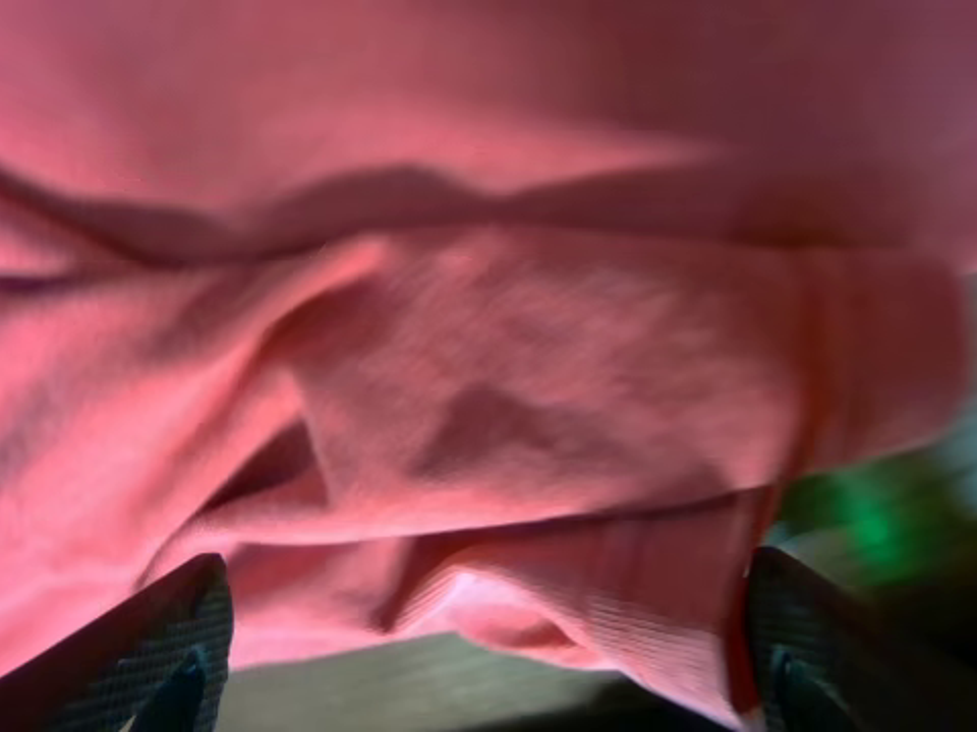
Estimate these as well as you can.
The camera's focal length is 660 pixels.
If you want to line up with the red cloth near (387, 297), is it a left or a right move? left
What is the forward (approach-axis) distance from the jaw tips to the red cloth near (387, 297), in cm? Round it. 4 cm
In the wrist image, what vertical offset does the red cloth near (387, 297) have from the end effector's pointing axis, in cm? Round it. up 3 cm
